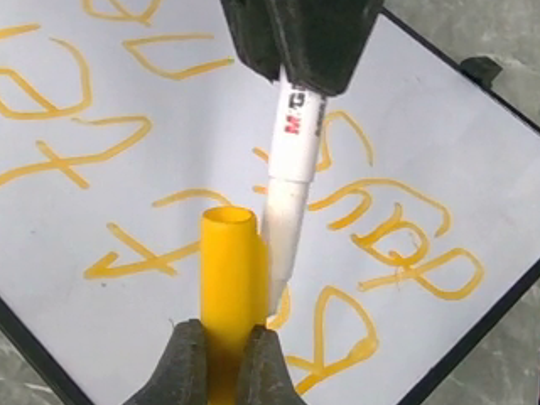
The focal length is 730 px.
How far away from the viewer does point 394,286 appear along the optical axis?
0.285 m

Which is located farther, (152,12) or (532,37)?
(532,37)

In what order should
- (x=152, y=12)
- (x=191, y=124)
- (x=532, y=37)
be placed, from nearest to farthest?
(x=191, y=124)
(x=152, y=12)
(x=532, y=37)

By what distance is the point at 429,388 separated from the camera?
0.840ft

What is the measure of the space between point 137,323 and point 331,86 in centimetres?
12.8

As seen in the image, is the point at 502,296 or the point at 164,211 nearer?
the point at 164,211

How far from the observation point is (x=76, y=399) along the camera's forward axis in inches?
8.37

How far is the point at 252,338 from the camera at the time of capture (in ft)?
0.429

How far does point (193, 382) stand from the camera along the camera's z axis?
0.106 meters

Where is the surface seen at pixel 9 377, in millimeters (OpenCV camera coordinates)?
(-146, 98, 401)

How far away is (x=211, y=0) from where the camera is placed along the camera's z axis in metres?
0.385

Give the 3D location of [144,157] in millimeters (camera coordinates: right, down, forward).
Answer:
(-50, -17, 291)

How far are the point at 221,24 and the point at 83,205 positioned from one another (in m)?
0.147

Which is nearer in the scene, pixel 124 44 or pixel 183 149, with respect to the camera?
pixel 183 149

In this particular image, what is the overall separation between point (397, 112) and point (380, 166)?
0.047 m

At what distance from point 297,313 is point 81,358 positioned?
7.9cm

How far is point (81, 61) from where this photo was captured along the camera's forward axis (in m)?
0.319

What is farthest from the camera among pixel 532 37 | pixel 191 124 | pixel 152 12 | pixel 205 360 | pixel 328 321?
pixel 532 37

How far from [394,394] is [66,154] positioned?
0.150 m

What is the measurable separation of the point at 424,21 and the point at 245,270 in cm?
37.1

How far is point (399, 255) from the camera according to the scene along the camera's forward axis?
0.299 meters

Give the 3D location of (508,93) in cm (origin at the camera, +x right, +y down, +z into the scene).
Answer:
(14.4, -6.5, 44.7)

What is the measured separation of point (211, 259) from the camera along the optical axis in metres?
0.138
